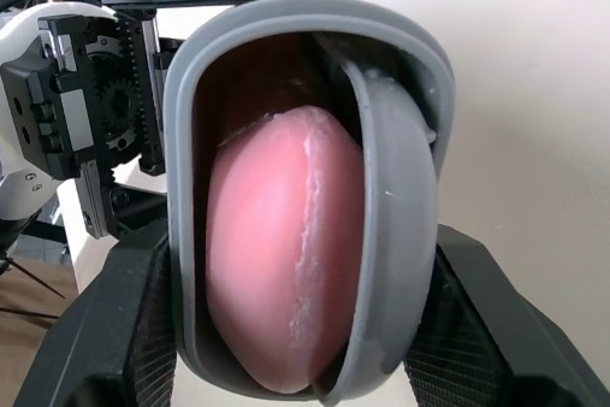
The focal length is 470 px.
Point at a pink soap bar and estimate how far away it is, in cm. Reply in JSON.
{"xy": [282, 245], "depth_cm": 6.0}
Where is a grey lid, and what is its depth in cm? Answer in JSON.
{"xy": [397, 233], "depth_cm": 5.9}
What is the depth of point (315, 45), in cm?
7.4
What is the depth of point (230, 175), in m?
0.069
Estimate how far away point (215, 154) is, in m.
0.076
